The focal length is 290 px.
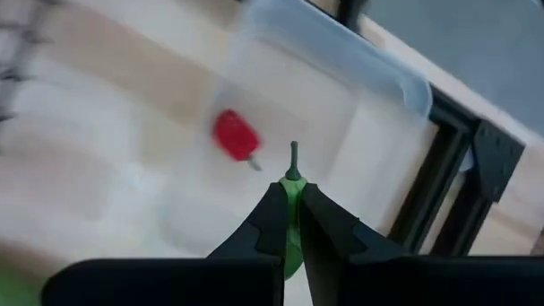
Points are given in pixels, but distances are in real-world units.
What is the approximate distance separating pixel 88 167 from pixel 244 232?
0.173 metres

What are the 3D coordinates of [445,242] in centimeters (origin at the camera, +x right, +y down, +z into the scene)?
(17.0, 8.8, 28.4)

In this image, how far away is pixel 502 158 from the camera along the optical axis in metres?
0.266

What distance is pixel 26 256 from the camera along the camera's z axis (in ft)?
0.631

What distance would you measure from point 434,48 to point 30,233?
349 mm

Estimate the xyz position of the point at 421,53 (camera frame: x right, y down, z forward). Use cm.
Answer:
(13.3, -8.8, 25.5)

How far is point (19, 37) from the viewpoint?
173 millimetres

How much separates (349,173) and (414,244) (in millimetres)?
90

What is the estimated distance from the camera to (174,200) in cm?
21.4

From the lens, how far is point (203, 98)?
0.210m

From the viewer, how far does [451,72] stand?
268 millimetres

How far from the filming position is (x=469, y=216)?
10.95 inches

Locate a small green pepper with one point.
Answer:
(293,225)

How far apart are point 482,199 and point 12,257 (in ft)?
1.253

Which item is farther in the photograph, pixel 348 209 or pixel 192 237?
pixel 348 209

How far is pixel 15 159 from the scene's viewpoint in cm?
18.3

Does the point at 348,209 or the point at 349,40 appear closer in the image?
the point at 349,40

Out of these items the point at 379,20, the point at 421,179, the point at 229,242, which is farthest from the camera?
the point at 421,179
